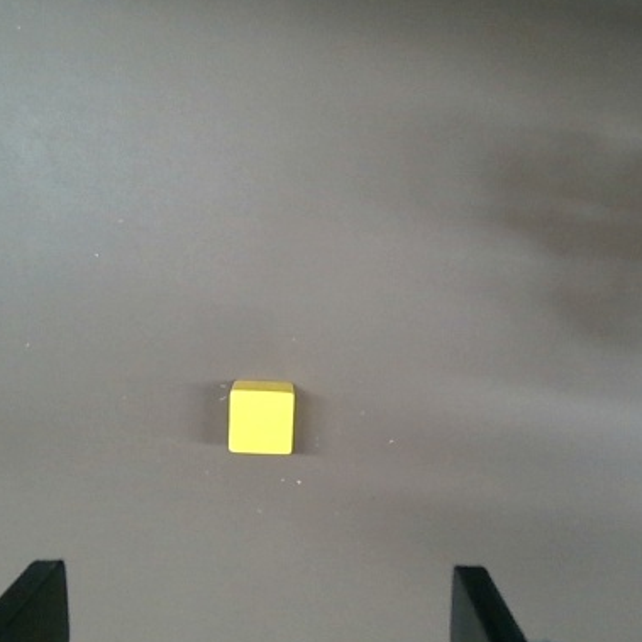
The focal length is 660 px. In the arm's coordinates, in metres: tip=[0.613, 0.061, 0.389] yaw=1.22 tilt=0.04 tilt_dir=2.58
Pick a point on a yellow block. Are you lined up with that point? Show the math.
Yellow block: pixel (261, 407)
Where the gripper would land: (288, 376)
Offset right in the image ~ -0.020 m
Offset up in the image ~ -0.017 m
Image right, in the arm's axes = (cos(yaw), sin(yaw)) = (cos(1.22), sin(1.22)) = (0.344, 0.939)
Image up, in the arm's axes = (-sin(yaw), cos(yaw)) = (-0.939, 0.344)
Move = offset right * image right + offset up * image up = -0.020 * (0.344, 0.939) + (-0.017) * (-0.939, 0.344) = (0.009, -0.025) m
Goal = tip + move = (0.613, 0.061) + (0.009, -0.025) = (0.622, 0.036) m
Length of the move = sqrt(0.009**2 + (-0.025)**2) = 0.027 m
Lined up (within 0.02 m)? 0.027 >= 0.02, so no
